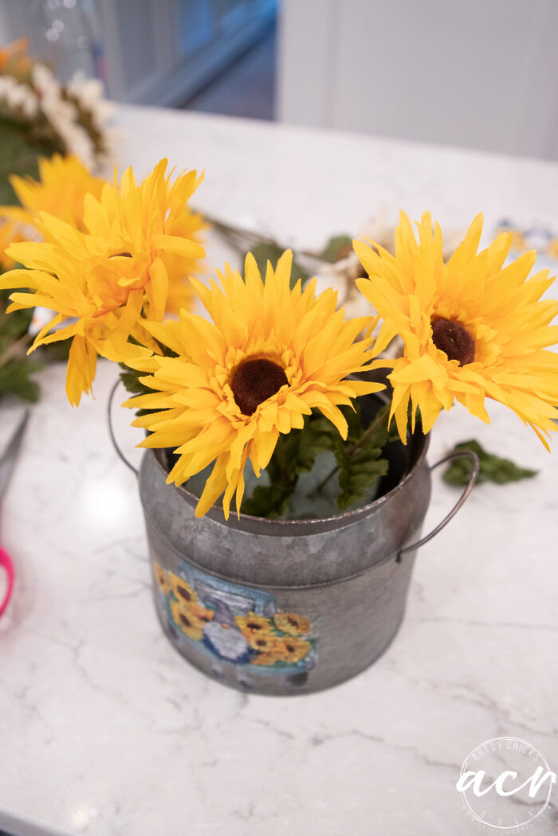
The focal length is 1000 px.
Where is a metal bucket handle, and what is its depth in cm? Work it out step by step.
Pixel: (457, 504)
Endpoints: (398, 563), (474, 453)
Size in pixels = √((474 - 398)² + (563 - 453)²) = 134 px
True size ≈ 7.3 cm
Depth = focal length × true size / size in pixels = 1000 × 7.3 / 134 = 54.5 cm
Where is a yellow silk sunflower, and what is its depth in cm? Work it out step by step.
Pixel: (249, 376)
Endpoints: (168, 477), (334, 294)
Size in pixels = √((334 - 168)² + (477 - 294)²) = 247 px
True size ≈ 10.8 cm
Depth = focal length × true size / size in pixels = 1000 × 10.8 / 247 = 43.7 cm
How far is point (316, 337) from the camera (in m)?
0.428
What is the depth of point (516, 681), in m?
0.625
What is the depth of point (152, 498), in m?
0.554
